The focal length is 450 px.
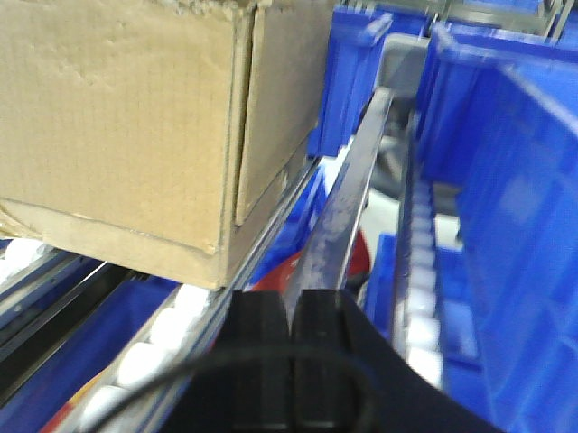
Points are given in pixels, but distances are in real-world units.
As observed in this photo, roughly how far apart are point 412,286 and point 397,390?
0.34 metres

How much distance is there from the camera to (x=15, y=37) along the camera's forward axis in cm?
27.0

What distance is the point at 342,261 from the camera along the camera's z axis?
375 mm

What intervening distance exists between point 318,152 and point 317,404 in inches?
23.00

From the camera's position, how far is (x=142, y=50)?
257 mm

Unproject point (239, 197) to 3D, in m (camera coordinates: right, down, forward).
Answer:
(-0.034, -0.003, 0.310)

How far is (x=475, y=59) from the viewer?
0.54 meters

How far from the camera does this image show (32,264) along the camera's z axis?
352mm

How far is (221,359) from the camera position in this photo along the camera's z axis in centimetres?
8.2

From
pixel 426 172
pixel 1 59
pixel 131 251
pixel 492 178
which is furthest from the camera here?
pixel 426 172

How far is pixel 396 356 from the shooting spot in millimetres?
82

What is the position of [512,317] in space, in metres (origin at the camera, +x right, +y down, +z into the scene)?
(0.146, 0.076, 0.291)

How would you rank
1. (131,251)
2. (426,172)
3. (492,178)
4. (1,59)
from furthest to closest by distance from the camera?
(426,172), (492,178), (131,251), (1,59)

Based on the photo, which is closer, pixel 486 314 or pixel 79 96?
pixel 79 96

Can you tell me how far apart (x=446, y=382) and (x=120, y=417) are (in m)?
0.20

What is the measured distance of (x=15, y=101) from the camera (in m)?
0.29

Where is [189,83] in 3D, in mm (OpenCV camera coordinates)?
(-58, -69, 261)

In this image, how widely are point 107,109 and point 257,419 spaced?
0.25 metres

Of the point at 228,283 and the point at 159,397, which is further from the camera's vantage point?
the point at 228,283

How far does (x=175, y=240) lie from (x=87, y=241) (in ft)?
0.24

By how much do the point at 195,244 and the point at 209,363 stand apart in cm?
23.8

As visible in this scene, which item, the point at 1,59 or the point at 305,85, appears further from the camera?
the point at 305,85

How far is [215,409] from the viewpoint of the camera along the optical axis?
69 millimetres
